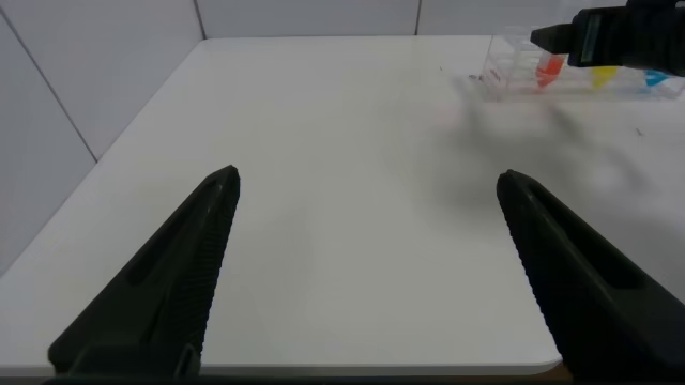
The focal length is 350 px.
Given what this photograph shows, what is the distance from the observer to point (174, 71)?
1.745 feet

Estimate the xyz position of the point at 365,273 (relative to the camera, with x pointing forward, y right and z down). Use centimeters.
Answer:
(26.9, 2.3, 6.4)

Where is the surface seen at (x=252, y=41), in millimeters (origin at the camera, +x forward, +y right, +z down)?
(613, -149, -268)

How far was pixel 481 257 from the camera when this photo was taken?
10.95 inches

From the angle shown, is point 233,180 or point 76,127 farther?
point 76,127

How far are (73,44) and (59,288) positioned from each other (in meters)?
0.240

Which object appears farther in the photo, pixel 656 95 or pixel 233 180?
pixel 656 95

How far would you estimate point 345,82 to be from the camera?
1.620 feet

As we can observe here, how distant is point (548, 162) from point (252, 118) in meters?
0.341

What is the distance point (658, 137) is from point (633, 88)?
11.8 centimetres

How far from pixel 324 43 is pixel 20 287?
522 mm

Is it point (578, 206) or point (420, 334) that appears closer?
point (420, 334)

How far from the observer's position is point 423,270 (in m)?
0.271

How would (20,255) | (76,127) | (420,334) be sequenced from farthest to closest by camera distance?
(76,127), (20,255), (420,334)

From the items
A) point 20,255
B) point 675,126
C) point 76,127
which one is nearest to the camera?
point 20,255

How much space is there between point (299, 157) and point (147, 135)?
19.1 centimetres

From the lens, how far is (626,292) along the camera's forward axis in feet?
0.230

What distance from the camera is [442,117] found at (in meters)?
0.426

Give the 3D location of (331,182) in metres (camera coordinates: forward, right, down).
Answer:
(0.345, -0.005, -0.009)

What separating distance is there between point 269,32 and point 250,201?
42.2cm

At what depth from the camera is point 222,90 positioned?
48.5cm

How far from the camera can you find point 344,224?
30.5 centimetres

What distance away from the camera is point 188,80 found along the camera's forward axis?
1.667 feet
